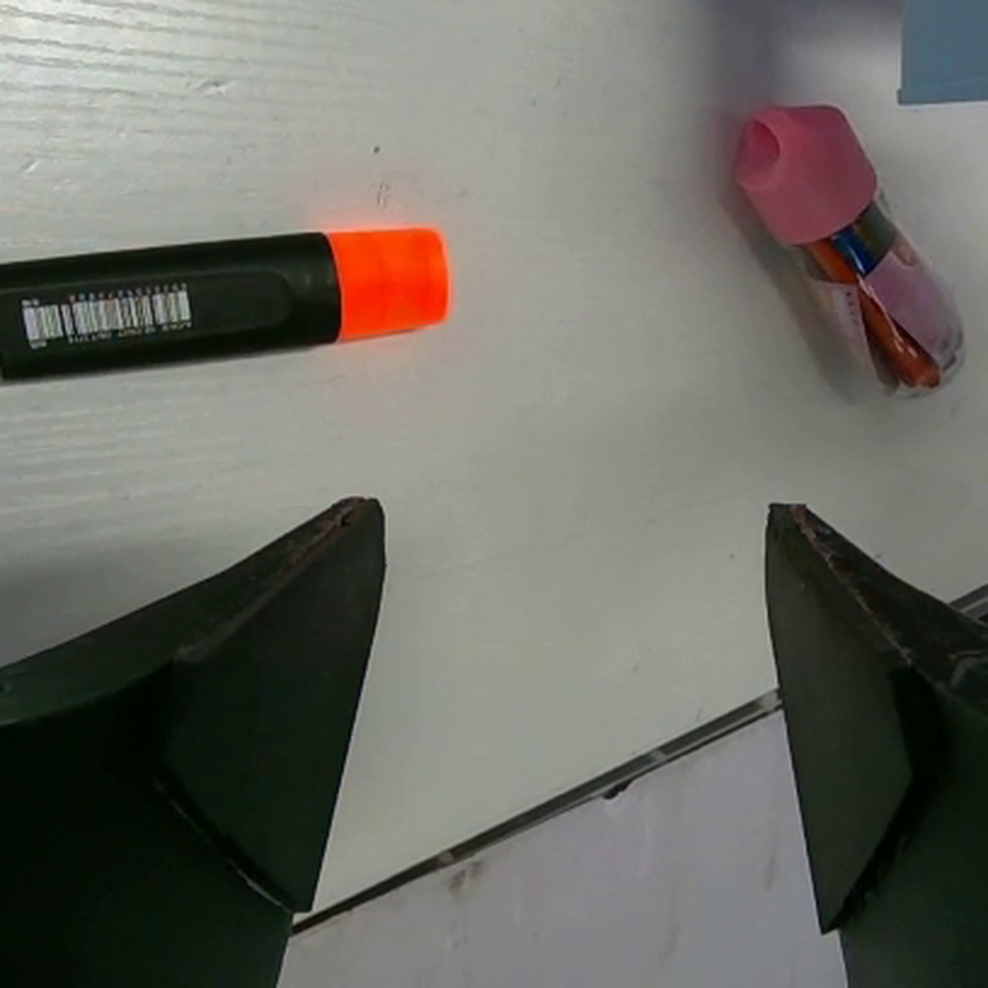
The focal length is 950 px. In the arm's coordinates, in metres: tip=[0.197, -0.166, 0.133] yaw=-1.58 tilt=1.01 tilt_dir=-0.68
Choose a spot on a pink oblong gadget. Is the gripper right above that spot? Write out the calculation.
Pink oblong gadget: pixel (853, 277)
Spot straight below the gripper: (241, 427)
Gap right in the image: about 0.210 m
Gap up in the image: about 0.034 m
Image right, in the arm's axes = (cos(yaw), sin(yaw)) = (cos(-1.58), sin(-1.58)) = (-0.009, -1.000)
Image up, in the arm's axes = (-sin(yaw), cos(yaw)) = (1.000, -0.009)
Move = gap right * image right + gap up * image up = 0.210 * (-0.009, -1.000) + 0.034 * (1.000, -0.009) = (0.032, -0.210) m
New position = tip + move = (0.197, -0.166) + (0.032, -0.210) = (0.229, -0.376) m
Distance to move = sqrt(0.032^2 + (-0.210)^2) = 0.212 m
Lined up (within 0.02 m)? 0.212 >= 0.02, so no
